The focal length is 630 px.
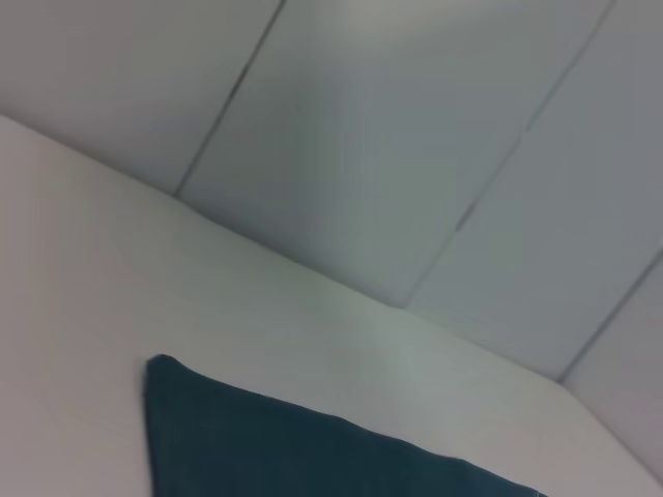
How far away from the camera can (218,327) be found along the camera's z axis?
589mm

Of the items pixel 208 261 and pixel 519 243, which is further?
pixel 519 243

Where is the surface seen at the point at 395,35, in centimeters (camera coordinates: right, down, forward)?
(9.3, -28.9, 84.3)

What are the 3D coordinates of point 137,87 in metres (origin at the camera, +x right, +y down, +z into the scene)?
(-0.235, -0.208, 0.797)

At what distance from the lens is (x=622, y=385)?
42.84 inches

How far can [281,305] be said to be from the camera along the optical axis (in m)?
0.731

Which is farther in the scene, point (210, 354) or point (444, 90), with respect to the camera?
point (444, 90)

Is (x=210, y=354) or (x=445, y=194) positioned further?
(x=445, y=194)

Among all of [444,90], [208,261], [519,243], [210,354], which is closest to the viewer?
[210,354]

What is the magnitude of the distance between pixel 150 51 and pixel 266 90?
151mm

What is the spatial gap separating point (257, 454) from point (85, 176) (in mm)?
453

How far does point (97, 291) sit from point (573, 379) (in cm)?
92.8

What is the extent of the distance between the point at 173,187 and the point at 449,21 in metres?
0.433

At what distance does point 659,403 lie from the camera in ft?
3.364

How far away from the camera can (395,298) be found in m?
1.007

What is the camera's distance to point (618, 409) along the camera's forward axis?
1.077m

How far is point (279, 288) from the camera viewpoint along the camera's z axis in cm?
78.2

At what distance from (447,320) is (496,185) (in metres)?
0.237

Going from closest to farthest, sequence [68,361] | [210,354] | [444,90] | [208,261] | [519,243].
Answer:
[68,361], [210,354], [208,261], [444,90], [519,243]

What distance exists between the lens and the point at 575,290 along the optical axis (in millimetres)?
1102

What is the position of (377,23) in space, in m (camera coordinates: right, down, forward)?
(0.069, -0.301, 0.831)

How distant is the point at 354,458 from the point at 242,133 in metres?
0.491

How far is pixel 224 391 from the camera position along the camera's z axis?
0.488 metres
